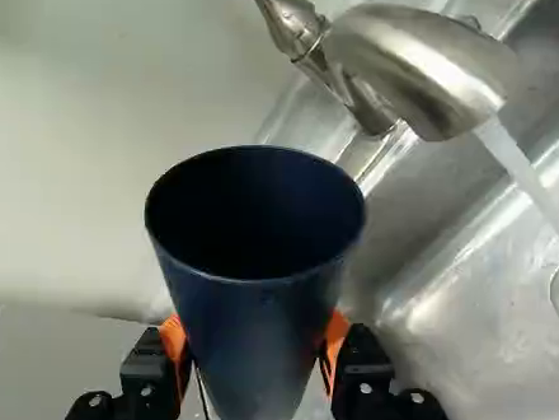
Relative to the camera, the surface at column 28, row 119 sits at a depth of 35.4 centimeters.
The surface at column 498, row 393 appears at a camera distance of 39.1 centimeters.
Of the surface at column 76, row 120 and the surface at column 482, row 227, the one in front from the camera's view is the surface at column 76, row 120.
